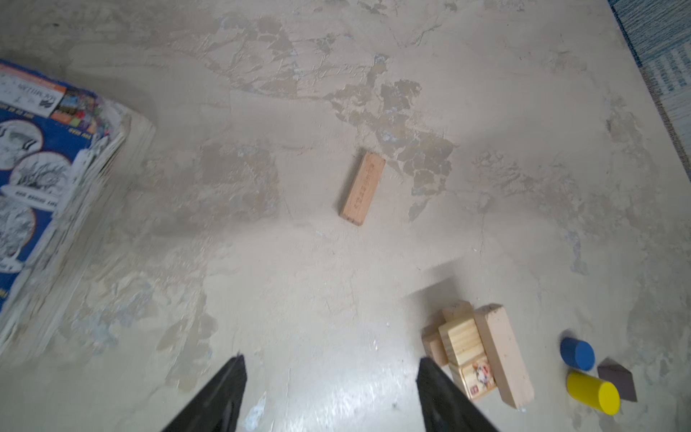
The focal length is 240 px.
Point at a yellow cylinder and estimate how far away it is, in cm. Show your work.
Pixel: (591, 390)
Opposite edges: (588, 405), (599, 379)
Size in the image = √((599 − 588)² + (405 − 379)²) = 28 px
Physical size ≈ 2.9 cm
Distance = focal length × physical size ÷ size in the image = 240 × 2.9 ÷ 28 = 24.9 cm
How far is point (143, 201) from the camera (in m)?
0.224
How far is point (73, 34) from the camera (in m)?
0.238
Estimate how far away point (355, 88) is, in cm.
29.8
